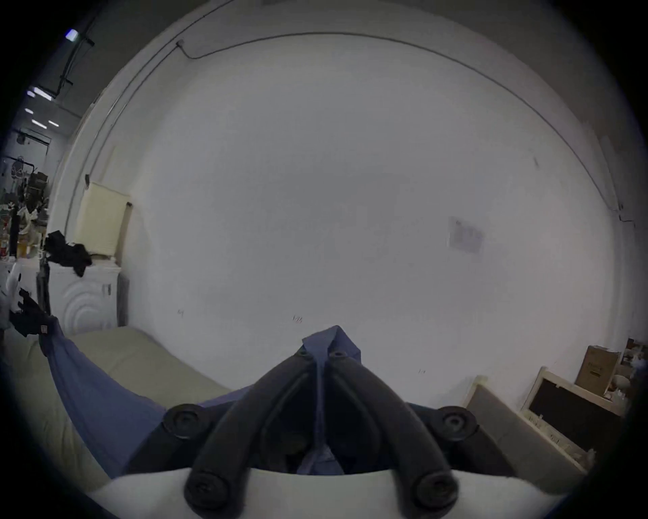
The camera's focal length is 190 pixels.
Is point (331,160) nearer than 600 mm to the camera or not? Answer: no
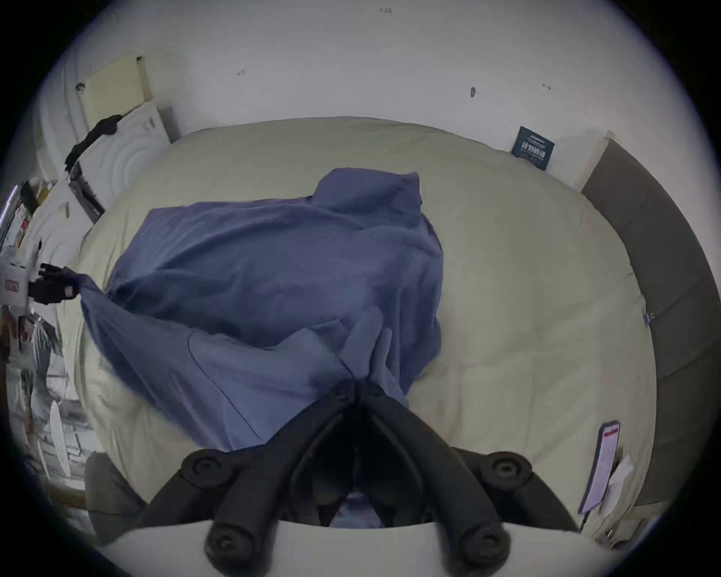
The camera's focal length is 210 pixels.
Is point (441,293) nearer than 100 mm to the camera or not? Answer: no
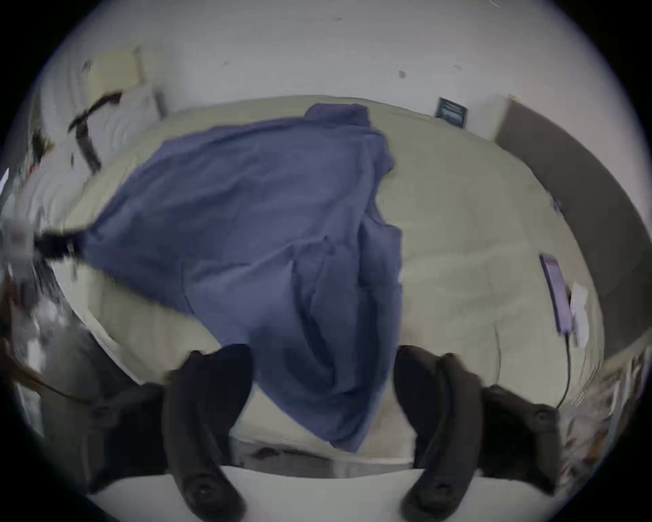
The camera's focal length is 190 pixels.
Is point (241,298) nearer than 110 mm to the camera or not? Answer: no
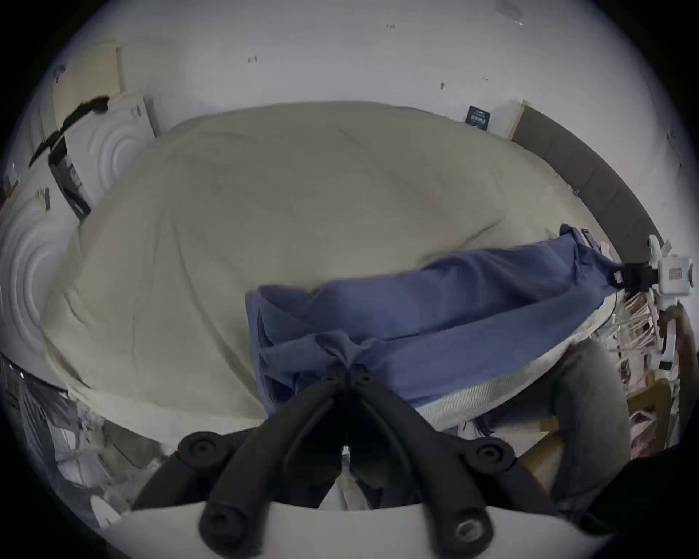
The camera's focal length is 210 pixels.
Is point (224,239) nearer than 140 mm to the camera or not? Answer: no
